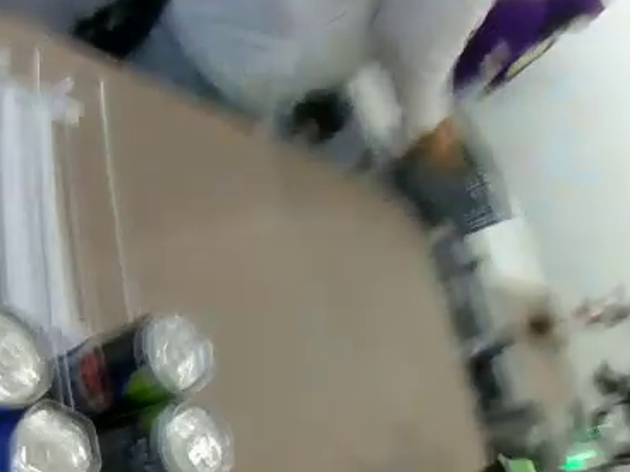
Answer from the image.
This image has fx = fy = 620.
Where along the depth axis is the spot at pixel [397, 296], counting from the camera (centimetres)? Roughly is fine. 109 cm
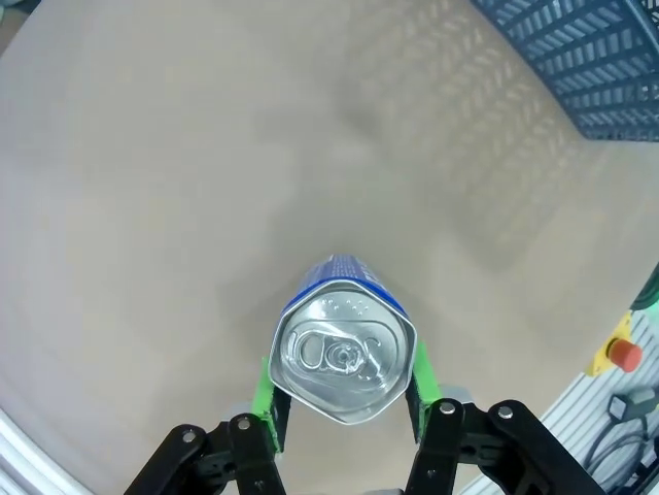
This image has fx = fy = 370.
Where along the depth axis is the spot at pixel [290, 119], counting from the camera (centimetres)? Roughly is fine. 23 cm
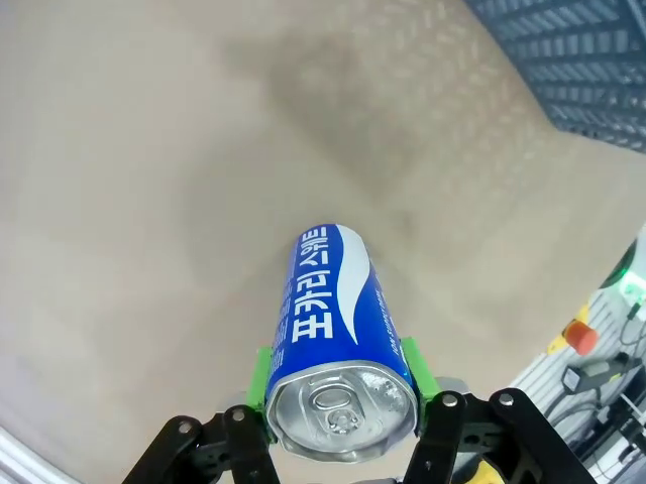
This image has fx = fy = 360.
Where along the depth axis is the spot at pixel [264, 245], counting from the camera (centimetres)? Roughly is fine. 23 cm
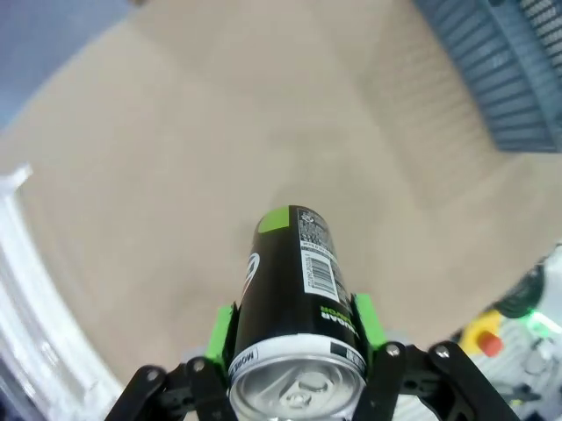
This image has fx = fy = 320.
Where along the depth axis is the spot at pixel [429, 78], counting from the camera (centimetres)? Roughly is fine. 34 cm
